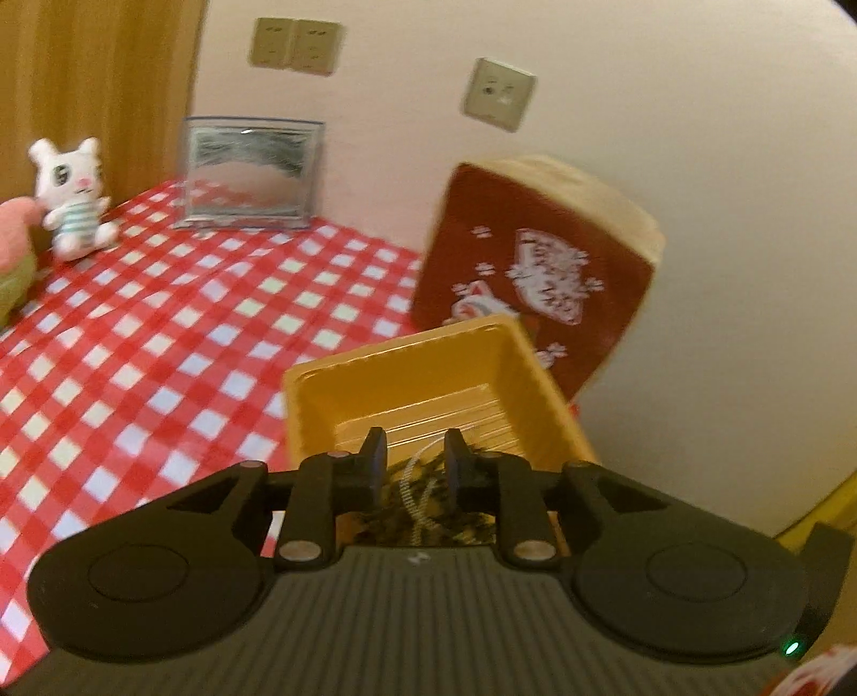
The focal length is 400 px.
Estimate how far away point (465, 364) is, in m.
0.375
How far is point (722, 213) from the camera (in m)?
0.457
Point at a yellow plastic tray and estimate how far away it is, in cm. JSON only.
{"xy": [474, 375], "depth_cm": 38.4}
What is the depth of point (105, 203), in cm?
43.1
